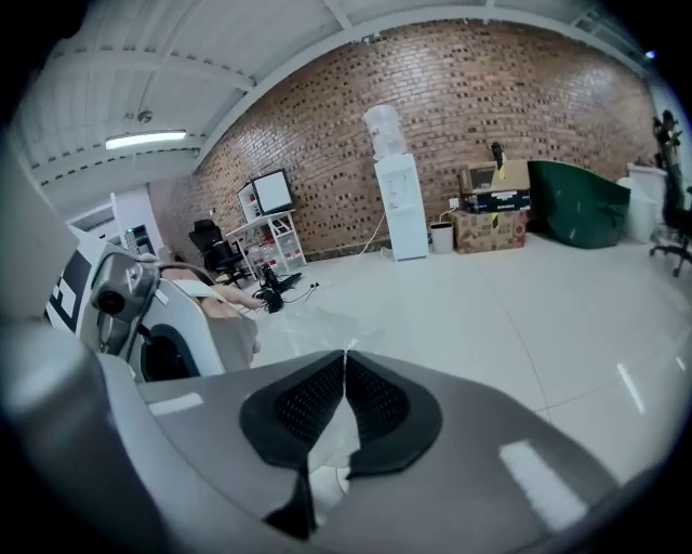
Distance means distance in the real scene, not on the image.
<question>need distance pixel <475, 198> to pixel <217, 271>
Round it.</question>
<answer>Approx. 10 ft</answer>
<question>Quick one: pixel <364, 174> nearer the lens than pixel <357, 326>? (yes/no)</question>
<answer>No</answer>
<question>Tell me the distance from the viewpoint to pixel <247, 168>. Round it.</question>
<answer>Approx. 6 ft</answer>
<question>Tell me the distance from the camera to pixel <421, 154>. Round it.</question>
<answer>Approx. 4 ft</answer>
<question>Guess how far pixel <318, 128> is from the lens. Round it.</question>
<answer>Approx. 5 ft</answer>
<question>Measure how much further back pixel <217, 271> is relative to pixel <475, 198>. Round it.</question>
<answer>Approx. 3 ft</answer>
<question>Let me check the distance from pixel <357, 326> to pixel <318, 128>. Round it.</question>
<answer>Approx. 6 ft</answer>
